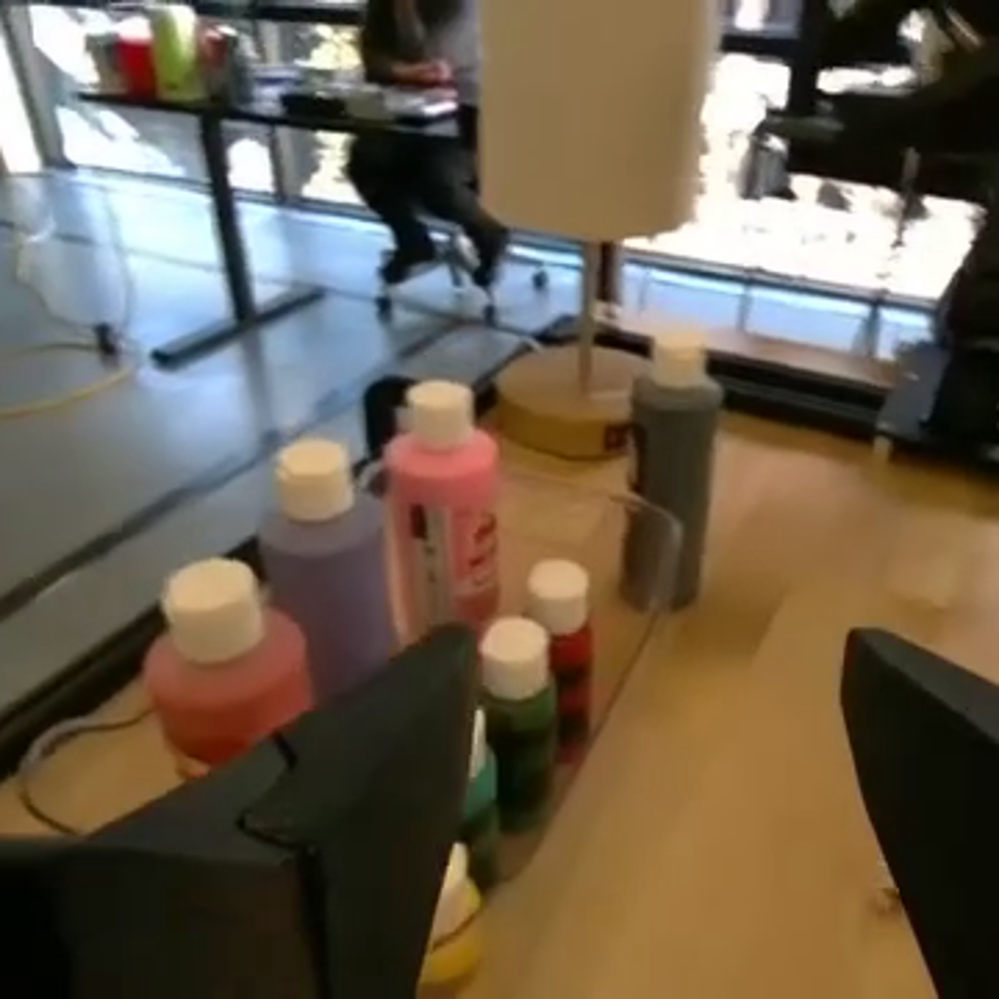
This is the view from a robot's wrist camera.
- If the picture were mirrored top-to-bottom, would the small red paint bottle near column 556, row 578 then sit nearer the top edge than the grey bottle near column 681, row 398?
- Yes.
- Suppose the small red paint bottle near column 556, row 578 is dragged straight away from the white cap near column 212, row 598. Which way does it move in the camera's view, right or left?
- Right.
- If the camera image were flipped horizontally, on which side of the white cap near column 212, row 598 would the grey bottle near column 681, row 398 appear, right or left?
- Left.
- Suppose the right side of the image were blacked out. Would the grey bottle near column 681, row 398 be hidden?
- Yes.
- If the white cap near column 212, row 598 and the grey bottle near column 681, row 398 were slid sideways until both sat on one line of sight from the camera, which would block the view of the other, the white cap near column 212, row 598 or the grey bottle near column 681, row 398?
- The white cap.
